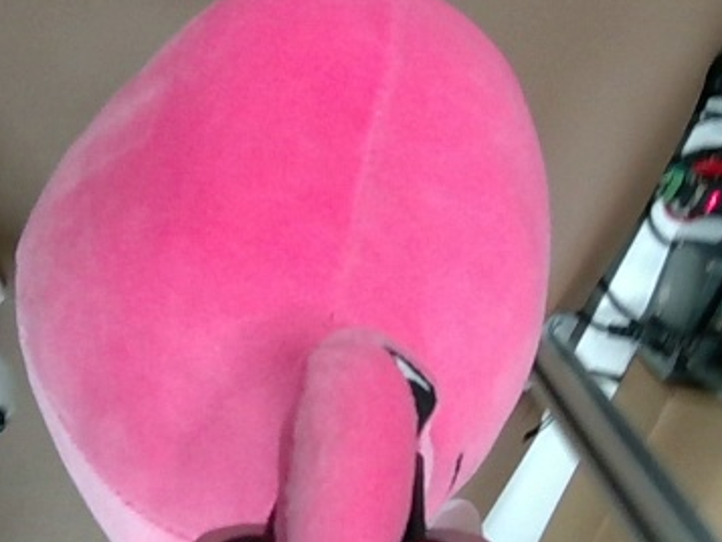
Work out how far pixel x=201, y=183 is from the camera's viewpoint. 16.8 centimetres
How far is pixel x=94, y=146 beyond the hot-pink plush toy @ x=290, y=290 as seen from the camera? 2.9 centimetres
Along the viewing direction, how far away is pixel x=278, y=75? 17.8 centimetres
How far from the camera would you say pixel x=559, y=23 is? 56.5 centimetres
Distance from pixel x=201, y=183 to the hot-pink plush toy @ x=290, y=290? 3.1 centimetres
Find the difference in distance from the camera, pixel x=611, y=482 versus pixel x=344, y=488. 43.1 centimetres
How far away from the viewer does pixel x=63, y=350 sit? 16.9 centimetres
